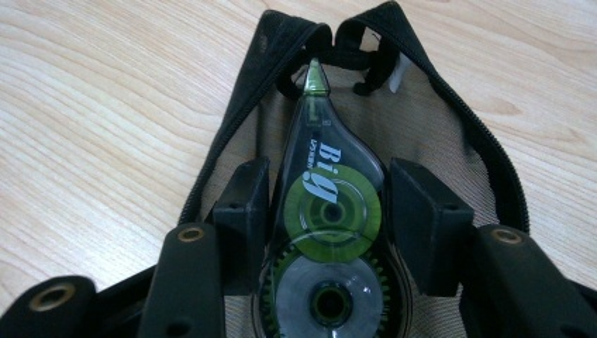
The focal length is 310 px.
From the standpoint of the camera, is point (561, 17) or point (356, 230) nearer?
point (356, 230)

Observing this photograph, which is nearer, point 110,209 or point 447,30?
point 110,209

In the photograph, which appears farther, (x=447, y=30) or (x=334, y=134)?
(x=447, y=30)

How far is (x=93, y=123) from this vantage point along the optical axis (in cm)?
18.8

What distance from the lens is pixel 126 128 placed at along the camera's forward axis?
0.186 m

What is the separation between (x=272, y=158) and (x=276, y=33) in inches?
2.85

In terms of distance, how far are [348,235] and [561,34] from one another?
22.5 cm

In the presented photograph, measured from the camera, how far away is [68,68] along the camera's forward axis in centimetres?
20.3

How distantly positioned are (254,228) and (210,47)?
0.551 feet

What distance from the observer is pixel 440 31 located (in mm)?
202

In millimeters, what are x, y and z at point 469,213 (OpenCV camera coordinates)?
(39, 10, 69)

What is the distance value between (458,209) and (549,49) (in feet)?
0.642

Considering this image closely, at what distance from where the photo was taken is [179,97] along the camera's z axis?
192 mm

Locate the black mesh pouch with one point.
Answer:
[486, 154]

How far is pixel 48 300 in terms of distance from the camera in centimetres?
5.2

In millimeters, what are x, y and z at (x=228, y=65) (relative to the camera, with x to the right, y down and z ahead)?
(-45, -67, 199)

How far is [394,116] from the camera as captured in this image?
183 millimetres

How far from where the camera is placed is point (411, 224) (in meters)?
0.081
